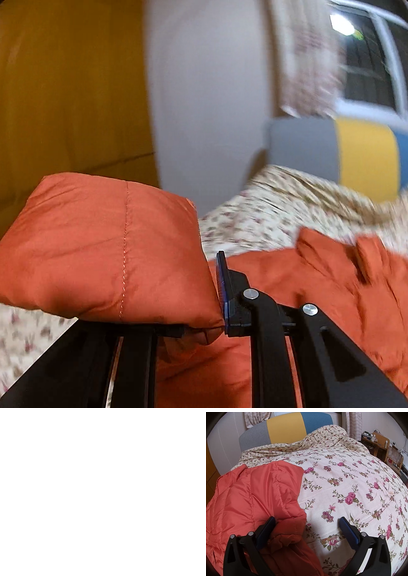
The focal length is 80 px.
Q: Camera-wise, the spot at pixel column 266, row 482 or the floral quilt seen at column 351, row 482, which is closer?
A. the floral quilt seen at column 351, row 482
B. the spot at pixel column 266, row 482
A: B
Q: Is distance camera to the orange quilted puffer jacket seen at column 256, row 492 smaller than 30 cm?
A. Yes
B. No
A: A
Q: Looking at this photo, is the spot at pixel column 317, row 547 farther from the camera than the spot at pixel column 301, row 499?
A. No
B. Yes
A: A
Q: Report the point-to-point distance between the spot at pixel column 301, row 499 and the orange quilted puffer jacket seen at column 256, row 492.
A. 16 cm
B. 8 cm
A: B
Q: Tell me the distance from the camera to the spot at pixel column 261, row 474.
A. 13 cm
B. 24 cm
A: A
Q: Is the spot at pixel column 348, row 466 out past 40 cm from the camera?
A. Yes
B. No
A: B
Q: The spot at pixel column 289, row 509: more than 25 cm from the lens or not?
A. No
B. Yes
A: A
Q: i need the depth for the spot at pixel column 337, row 521
A. 6 cm
B. 11 cm
A: B
